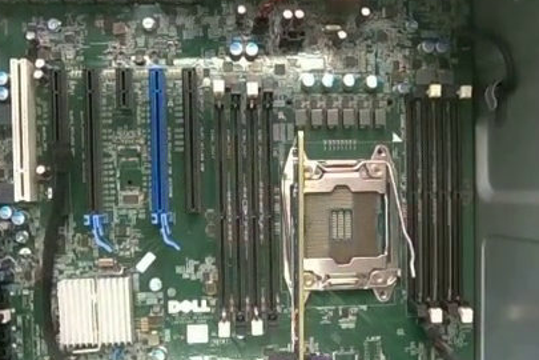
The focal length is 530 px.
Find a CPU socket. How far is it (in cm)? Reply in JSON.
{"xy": [350, 236], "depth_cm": 34.2}
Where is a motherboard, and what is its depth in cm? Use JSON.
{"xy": [270, 198], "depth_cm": 33.8}
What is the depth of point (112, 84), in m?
0.330
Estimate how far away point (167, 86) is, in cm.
33.2
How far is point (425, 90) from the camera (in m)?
0.327
